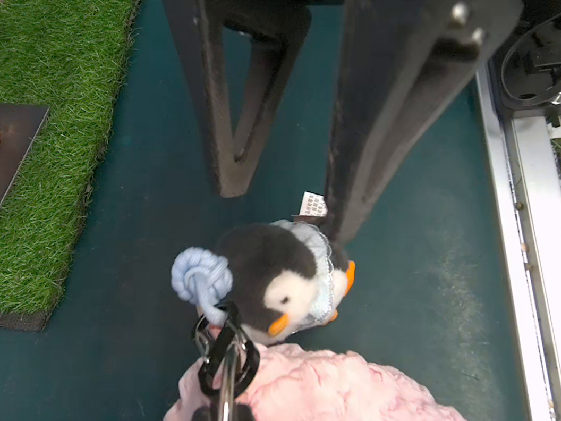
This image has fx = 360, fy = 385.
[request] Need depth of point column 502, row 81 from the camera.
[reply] 27.4 cm
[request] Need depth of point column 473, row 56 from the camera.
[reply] 9.2 cm
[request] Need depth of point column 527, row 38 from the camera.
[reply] 30.1 cm
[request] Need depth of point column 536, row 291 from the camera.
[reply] 26.2 cm
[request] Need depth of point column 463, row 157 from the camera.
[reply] 29.9 cm
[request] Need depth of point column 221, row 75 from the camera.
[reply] 11.2 cm
